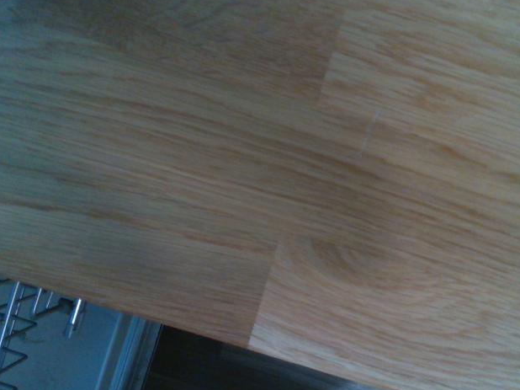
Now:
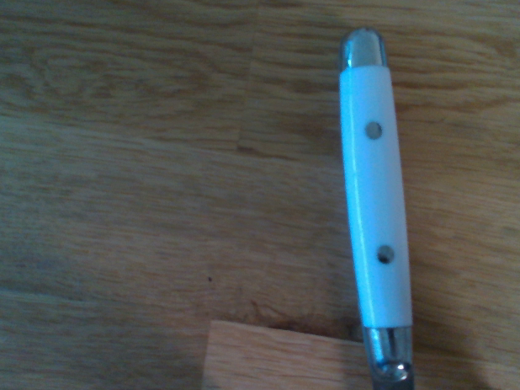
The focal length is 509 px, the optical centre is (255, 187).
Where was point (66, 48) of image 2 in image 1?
out of view
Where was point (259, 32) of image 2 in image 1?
out of view
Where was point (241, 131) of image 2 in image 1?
out of view
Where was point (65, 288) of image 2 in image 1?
out of view
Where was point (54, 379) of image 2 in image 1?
out of view
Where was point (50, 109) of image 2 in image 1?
out of view
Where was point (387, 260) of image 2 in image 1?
out of view
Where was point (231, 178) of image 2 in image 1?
out of view
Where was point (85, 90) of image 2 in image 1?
out of view
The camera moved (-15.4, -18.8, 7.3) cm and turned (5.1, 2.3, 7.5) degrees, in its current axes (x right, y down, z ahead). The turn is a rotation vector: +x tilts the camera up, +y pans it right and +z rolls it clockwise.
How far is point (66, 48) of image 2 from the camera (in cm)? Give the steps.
Same point in image 1: out of view, so can't triangulate
Estimated depth ≈ 16.0 cm
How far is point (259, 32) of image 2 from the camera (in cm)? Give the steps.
Same point in image 1: out of view, so can't triangulate
Estimated depth ≈ 16.2 cm
